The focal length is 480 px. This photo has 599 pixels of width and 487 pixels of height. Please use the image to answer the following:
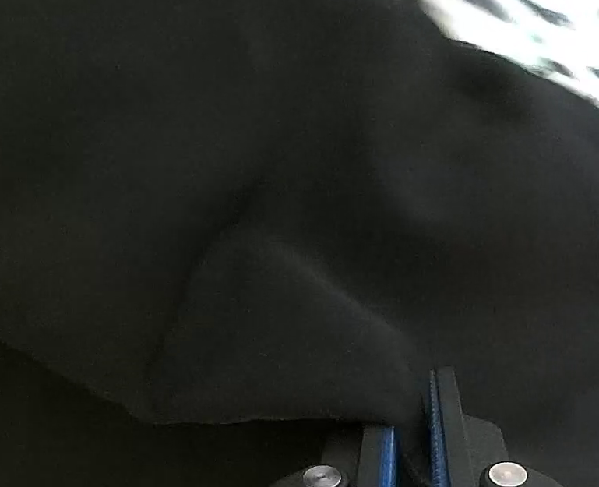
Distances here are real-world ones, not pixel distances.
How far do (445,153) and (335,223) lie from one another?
0.061m

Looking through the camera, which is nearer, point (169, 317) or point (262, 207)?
point (169, 317)

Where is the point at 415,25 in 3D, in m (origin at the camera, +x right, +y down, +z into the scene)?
(0.048, -0.099, 0.197)

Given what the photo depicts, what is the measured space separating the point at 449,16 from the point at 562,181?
140 millimetres

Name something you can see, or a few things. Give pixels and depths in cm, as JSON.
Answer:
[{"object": "pants", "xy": [141, 116], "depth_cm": 14.5}]

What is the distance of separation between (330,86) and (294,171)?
0.040m

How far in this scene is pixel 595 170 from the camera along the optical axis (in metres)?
0.215

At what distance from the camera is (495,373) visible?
0.171m

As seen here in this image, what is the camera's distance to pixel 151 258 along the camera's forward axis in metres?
0.134

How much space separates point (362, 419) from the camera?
4.18 inches

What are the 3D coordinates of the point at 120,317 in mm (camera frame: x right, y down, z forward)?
(-51, 20, 128)

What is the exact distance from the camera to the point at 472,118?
0.198 metres

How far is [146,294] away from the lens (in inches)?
5.18

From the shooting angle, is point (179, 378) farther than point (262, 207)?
No

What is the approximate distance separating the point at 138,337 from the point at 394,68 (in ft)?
0.460

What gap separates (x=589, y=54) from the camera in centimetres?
32.3

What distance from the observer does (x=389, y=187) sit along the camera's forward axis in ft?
0.563

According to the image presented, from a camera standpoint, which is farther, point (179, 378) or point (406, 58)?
point (406, 58)
